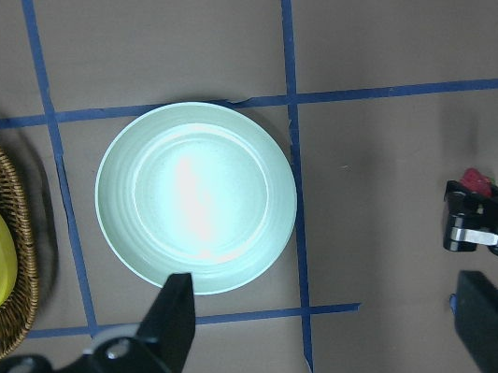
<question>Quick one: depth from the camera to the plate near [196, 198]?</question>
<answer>45.0 centimeters</answer>
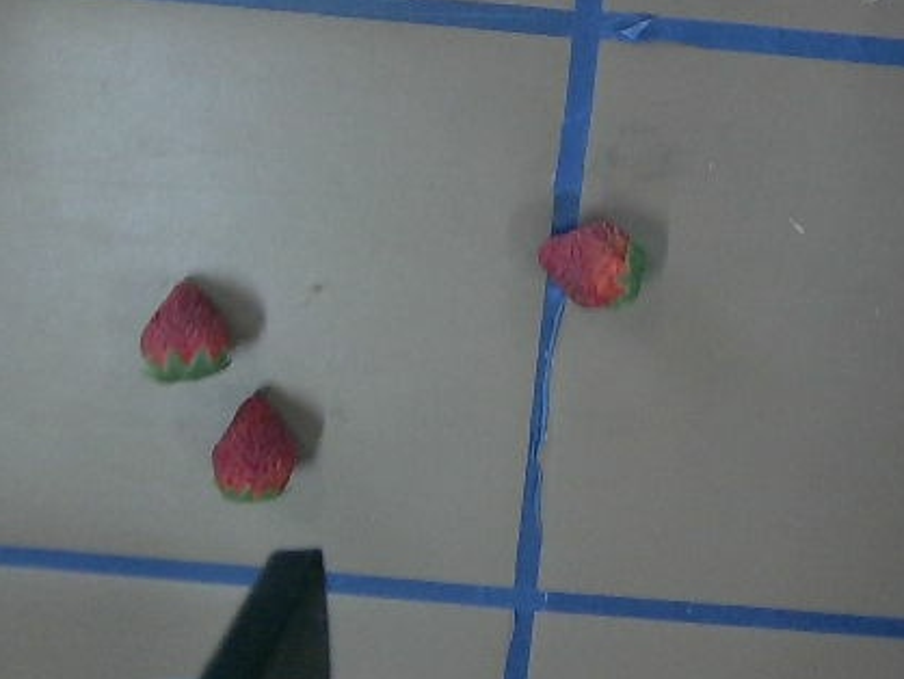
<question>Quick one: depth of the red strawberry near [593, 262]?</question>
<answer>35.9 centimeters</answer>
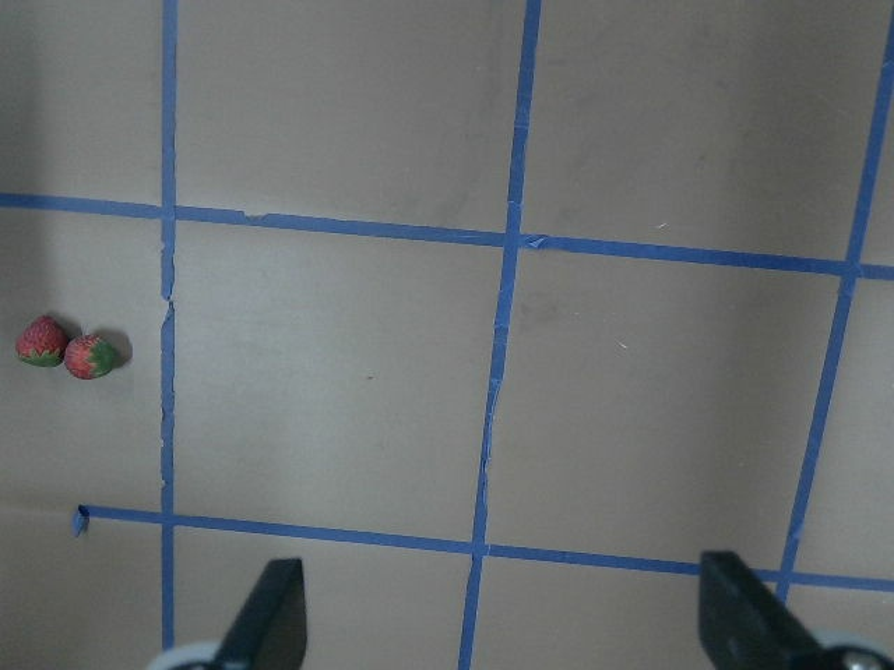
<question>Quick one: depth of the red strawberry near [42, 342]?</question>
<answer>45.7 centimeters</answer>
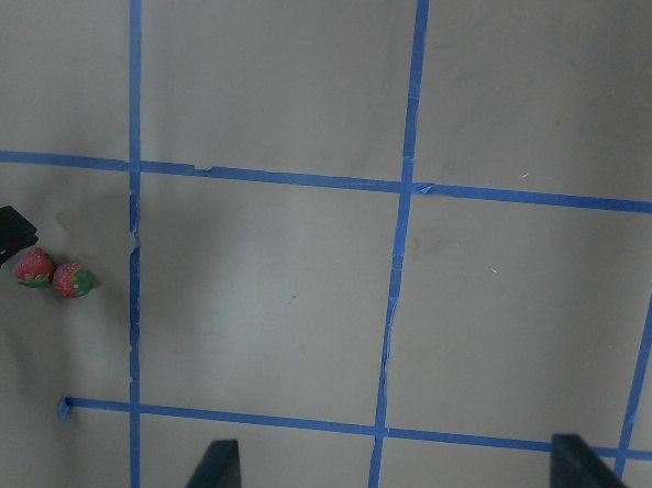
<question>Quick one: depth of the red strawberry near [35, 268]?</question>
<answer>45.7 centimeters</answer>
